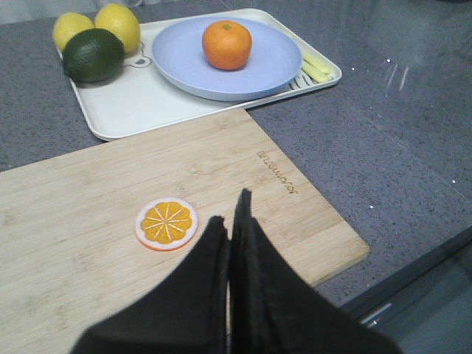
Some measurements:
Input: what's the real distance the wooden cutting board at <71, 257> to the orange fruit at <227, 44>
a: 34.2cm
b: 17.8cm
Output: a
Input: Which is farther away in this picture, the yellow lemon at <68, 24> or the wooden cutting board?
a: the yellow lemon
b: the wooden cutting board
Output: a
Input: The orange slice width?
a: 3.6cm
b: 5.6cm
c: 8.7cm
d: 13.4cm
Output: b
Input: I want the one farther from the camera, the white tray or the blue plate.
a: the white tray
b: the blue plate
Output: b
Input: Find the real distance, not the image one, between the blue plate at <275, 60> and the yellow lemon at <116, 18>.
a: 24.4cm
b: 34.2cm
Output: a
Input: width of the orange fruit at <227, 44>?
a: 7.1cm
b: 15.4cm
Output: a
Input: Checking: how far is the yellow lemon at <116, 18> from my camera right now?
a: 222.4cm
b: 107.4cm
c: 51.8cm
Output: c
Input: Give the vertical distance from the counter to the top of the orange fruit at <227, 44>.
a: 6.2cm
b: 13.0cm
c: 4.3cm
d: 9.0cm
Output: a
